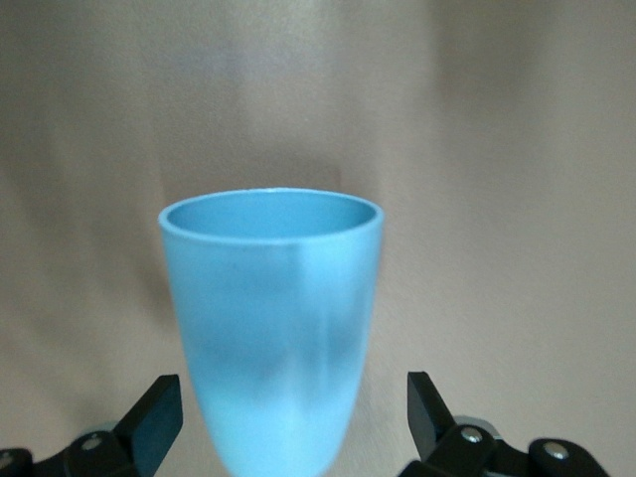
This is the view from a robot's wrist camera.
Input: From where this photo was taken, how far away is the point at [245, 249], in centimeters? Answer in JSON.
Output: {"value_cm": 11.2}
Input: From the point at [206, 97], how far is the cup at [273, 318], in centimeters? Answer in JSON.
Output: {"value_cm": 10.5}
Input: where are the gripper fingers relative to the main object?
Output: on either side, below its rim
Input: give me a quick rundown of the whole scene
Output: A light blue tapered cup stands in front of a plain greyish-beige surface with soft shadows on it. Two black gripper fingers with visible screws come in from the bottom left and bottom right. Nothing else is clearly in view.
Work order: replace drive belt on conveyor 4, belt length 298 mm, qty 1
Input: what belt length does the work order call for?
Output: The work order calls for a 298 mm belt.
Input: Depth estimate for the cup at [273, 318], please. In centimeters, please. Answer in JSON.
Output: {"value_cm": 12.0}
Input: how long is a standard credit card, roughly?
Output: A standard credit card is about 85.6 mm long.
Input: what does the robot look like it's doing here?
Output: probably lining up to grasp a cup
